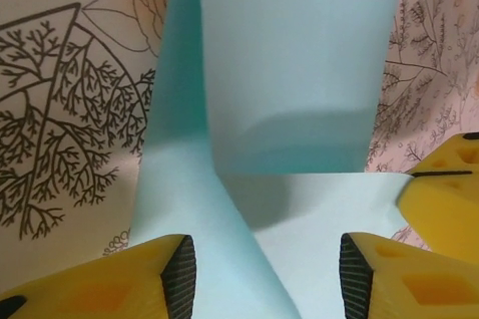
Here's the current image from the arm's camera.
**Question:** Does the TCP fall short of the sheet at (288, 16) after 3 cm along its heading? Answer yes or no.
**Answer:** Yes

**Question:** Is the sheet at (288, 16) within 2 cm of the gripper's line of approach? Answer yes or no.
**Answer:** No

